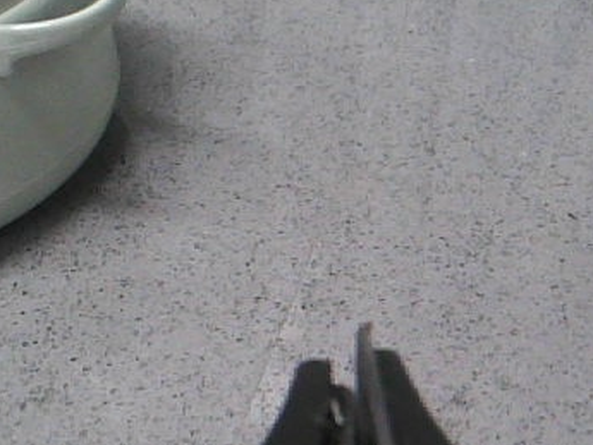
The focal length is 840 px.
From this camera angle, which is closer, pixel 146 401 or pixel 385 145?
pixel 146 401

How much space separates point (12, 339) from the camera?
1.256 ft

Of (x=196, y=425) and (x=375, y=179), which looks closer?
(x=196, y=425)

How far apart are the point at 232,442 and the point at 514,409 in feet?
0.39

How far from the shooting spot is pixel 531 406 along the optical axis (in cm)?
35.7

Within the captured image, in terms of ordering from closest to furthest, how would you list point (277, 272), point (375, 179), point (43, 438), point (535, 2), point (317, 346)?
point (43, 438) → point (317, 346) → point (277, 272) → point (375, 179) → point (535, 2)

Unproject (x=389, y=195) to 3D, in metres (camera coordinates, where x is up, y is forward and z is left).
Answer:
(0.015, 0.450, -0.050)

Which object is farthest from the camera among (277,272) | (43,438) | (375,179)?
(375,179)

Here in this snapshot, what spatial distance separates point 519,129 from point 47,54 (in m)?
0.27

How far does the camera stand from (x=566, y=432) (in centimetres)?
34.8

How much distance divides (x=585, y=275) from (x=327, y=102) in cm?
18.5

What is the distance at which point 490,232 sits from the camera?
1.408ft

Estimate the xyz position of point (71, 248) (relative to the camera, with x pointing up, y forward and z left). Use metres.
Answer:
(-0.012, 0.422, 0.110)

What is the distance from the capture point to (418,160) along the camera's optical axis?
0.47m

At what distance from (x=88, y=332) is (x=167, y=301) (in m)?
0.04

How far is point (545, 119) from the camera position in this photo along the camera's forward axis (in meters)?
0.50

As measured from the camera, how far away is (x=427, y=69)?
53.3 cm

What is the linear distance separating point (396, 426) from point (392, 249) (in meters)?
0.33

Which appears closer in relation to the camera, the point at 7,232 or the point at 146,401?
the point at 146,401

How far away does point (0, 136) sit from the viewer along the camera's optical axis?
37.5 centimetres

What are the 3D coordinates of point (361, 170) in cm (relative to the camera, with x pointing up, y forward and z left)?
(2.8, 46.3, -3.6)

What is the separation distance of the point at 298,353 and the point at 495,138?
190 mm

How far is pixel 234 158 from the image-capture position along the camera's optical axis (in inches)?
18.49
